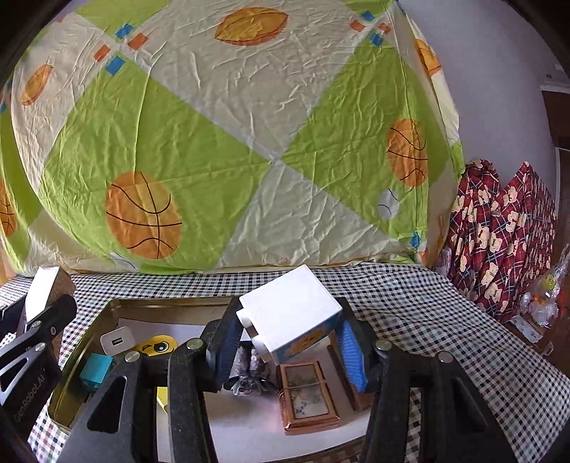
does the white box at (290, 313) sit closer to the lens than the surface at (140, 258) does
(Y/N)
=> Y.
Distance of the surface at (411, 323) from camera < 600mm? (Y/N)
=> Y.
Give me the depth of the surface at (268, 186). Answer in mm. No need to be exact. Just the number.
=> 361
